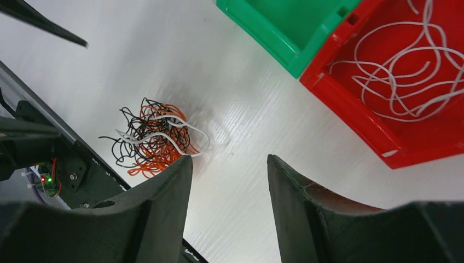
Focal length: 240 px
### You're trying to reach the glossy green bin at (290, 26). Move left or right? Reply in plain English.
From what I can see, right.

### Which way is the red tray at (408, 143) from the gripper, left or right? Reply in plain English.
Hmm, right.

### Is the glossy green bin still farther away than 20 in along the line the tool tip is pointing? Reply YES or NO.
NO

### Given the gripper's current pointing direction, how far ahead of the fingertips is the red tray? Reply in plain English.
Around 1.7 in to go.

